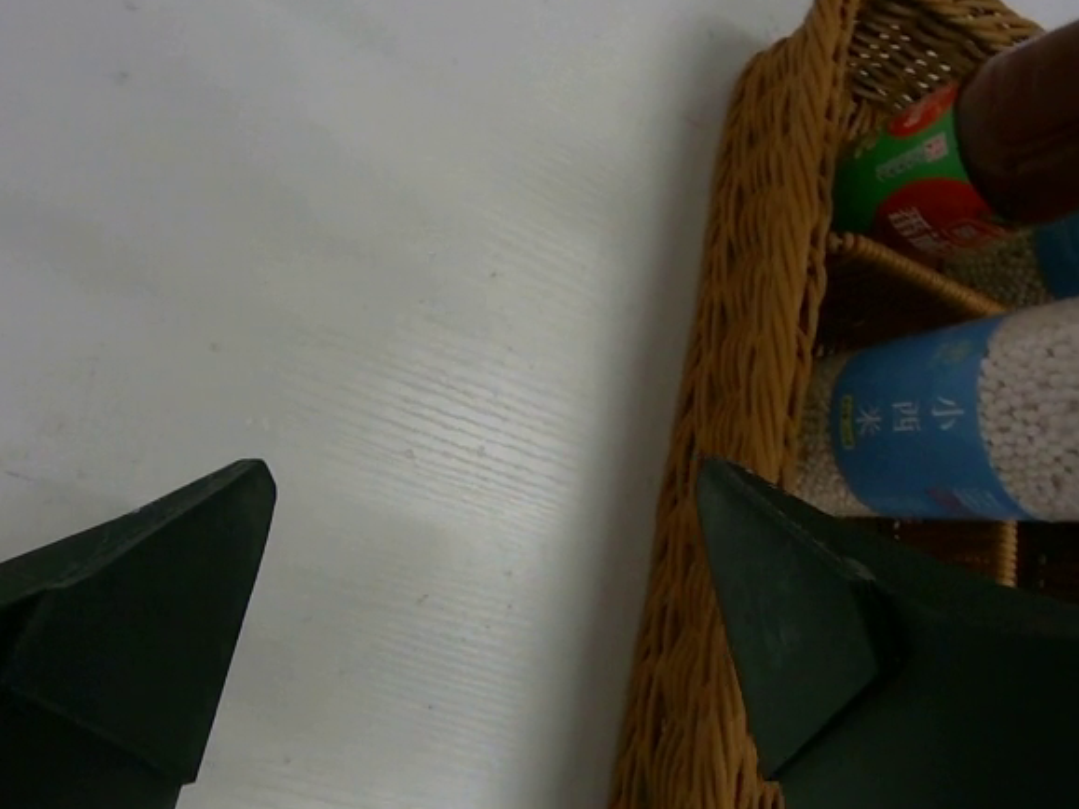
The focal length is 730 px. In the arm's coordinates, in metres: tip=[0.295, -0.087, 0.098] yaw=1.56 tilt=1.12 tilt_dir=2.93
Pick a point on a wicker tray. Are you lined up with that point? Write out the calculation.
Wicker tray: at (893, 30)
Spot straight below the gripper: (383, 500)
Error right in the image ≈ 0.184 m
Error up in the image ≈ 0.183 m
Image right, in the arm's axes = (cos(yaw), sin(yaw)) = (cos(1.56), sin(1.56)) = (0.011, 1.000)
Image up, in the arm's axes = (-sin(yaw), cos(yaw)) = (-1.000, 0.011)
Move = error right * image right + error up * image up = 0.184 * (0.011, 1.000) + 0.183 * (-1.000, 0.011) = (-0.181, 0.186) m
New position = tip + move = (0.295, -0.087) + (-0.181, 0.186) = (0.114, 0.099) m
Distance to move = sqrt((-0.181)^2 + 0.186^2) = 0.260 m
Lined up (within 0.02 m)? 0.260 >= 0.02, so no
